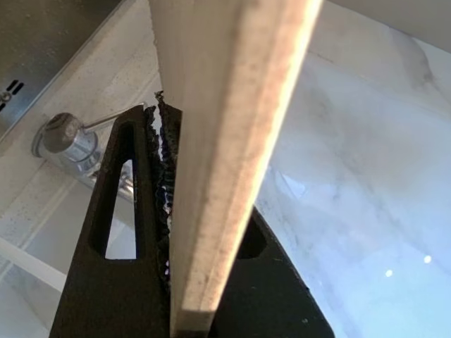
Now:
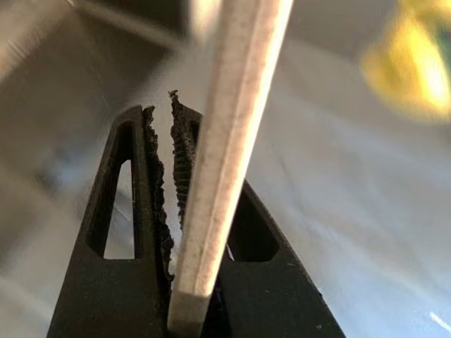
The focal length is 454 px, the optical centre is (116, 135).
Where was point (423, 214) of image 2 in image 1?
[381, 153]
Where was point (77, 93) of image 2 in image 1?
[32, 18]
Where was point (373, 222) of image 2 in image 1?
[332, 160]
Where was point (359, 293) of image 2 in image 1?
[315, 229]
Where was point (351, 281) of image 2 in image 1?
[309, 217]
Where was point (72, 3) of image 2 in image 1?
out of view
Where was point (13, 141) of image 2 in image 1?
out of view
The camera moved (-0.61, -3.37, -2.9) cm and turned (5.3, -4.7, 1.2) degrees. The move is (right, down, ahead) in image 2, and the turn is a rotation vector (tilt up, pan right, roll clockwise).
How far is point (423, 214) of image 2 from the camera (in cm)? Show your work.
Match in image 1: (381, 153)
Lens distortion: too large to triangulate
Estimated depth ≈ 56.7 cm
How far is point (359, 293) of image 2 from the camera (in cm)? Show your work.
Match in image 1: (315, 229)
Lens distortion: too large to triangulate
Estimated depth ≈ 52.8 cm
